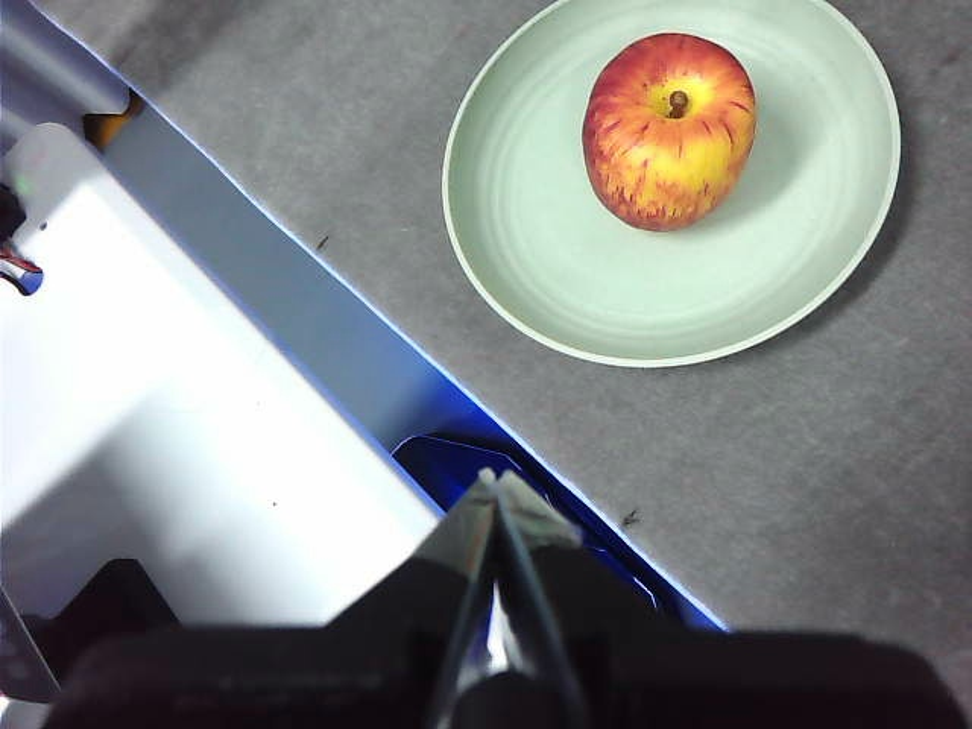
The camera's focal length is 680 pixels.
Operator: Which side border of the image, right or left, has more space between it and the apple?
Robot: left
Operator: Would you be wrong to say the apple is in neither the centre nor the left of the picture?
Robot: no
